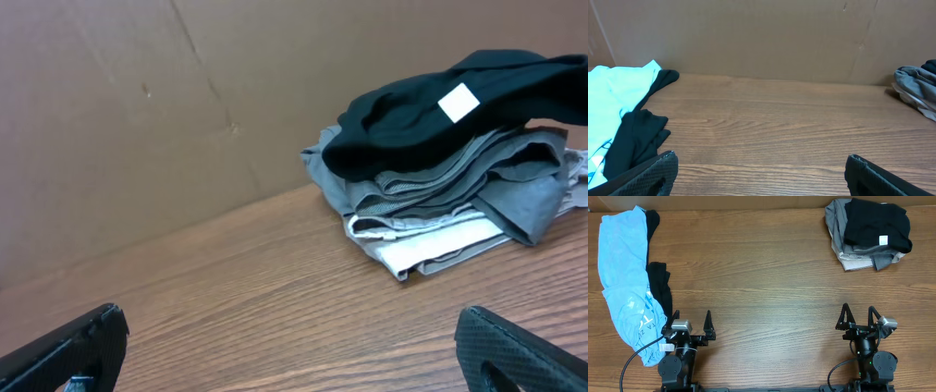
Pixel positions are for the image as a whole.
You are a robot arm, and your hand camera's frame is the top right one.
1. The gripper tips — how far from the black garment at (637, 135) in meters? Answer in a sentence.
The gap from the gripper tips to the black garment at (637, 135) is around 0.293 metres.
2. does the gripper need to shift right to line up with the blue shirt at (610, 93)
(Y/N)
N.
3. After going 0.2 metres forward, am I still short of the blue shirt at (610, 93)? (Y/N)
Y.
